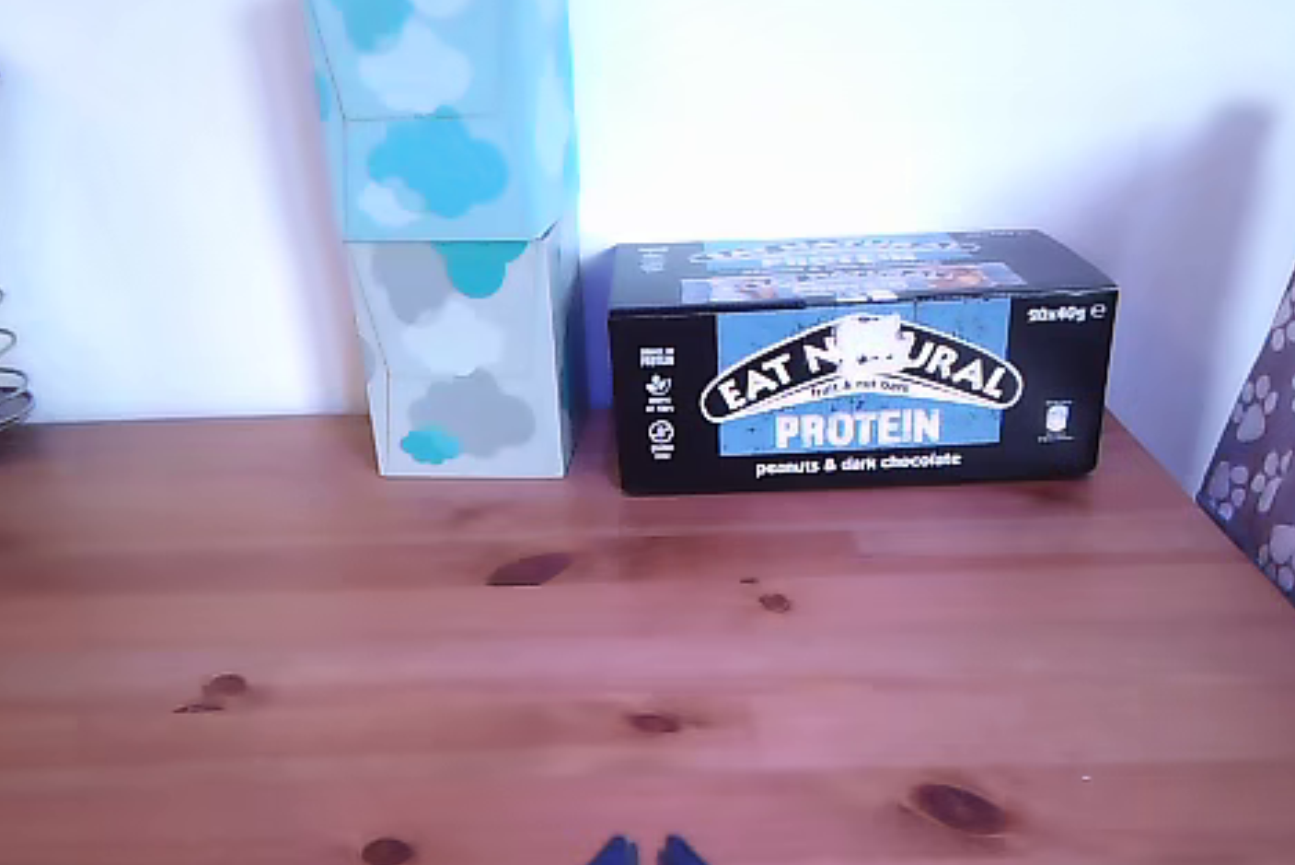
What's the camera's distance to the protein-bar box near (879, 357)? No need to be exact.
About 23 in from the camera.
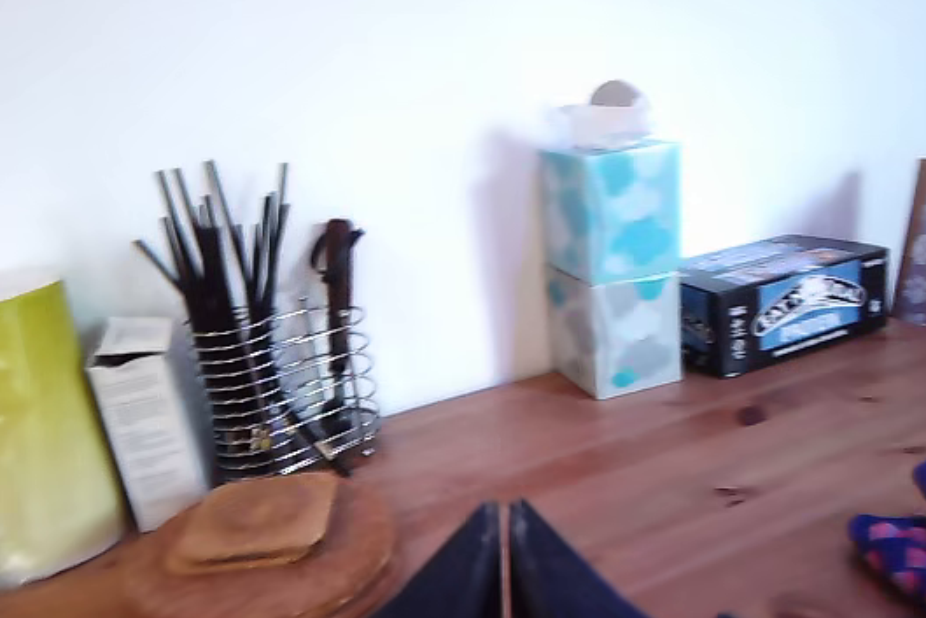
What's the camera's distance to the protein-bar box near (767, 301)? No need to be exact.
About 32 in from the camera.
